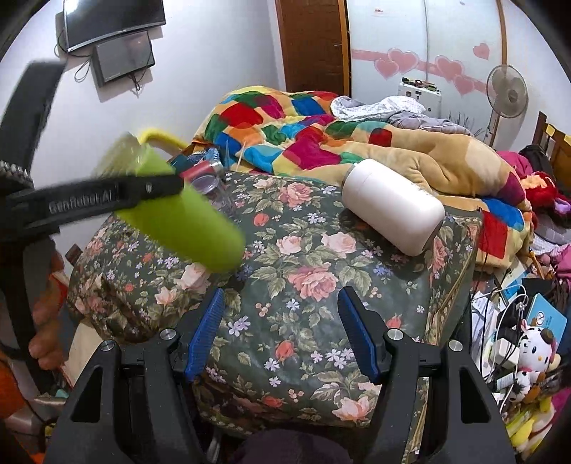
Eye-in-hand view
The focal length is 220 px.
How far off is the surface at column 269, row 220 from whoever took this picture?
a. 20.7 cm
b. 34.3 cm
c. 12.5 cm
b. 34.3 cm
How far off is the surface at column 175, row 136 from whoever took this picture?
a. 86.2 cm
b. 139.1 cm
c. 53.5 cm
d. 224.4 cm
b. 139.1 cm
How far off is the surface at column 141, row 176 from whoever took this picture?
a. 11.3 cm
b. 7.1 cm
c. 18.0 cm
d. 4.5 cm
a. 11.3 cm
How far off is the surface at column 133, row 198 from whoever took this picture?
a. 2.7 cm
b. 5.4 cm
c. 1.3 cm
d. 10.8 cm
d. 10.8 cm
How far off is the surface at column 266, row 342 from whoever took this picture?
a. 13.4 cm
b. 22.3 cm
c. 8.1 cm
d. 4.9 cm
b. 22.3 cm
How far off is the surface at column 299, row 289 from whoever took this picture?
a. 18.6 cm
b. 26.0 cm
b. 26.0 cm
